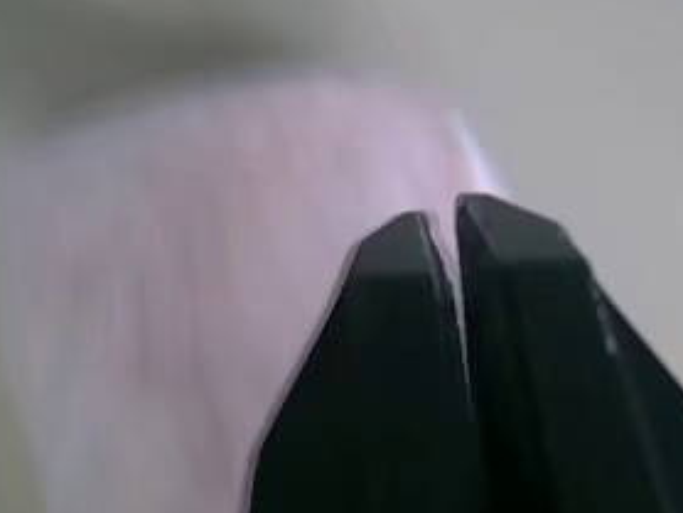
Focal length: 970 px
Input: Can you tell how far the spot at (310,369) is from the camera?
Output: 7.1 centimetres
Input: how about the spot at (396,342), is it farther than 20 centimetres from the camera
Output: no
Input: How far does the spot at (372,241) lie from the point of view of this shot?
Output: 8.6 centimetres
Input: Looking at this photo, what's the depth of the spot at (357,261)?
Output: 8.2 centimetres
Input: How much distance lies between the spot at (372,241) and the spot at (620,349), point to point?
Output: 2.5 centimetres
Input: How far off is the spot at (620,349) from whoever took this picture?
Output: 6.9 centimetres
Input: Not the pixel distance, the real one: how far is the spot at (396,342) from the spot at (413,384)?
Output: 0.4 centimetres
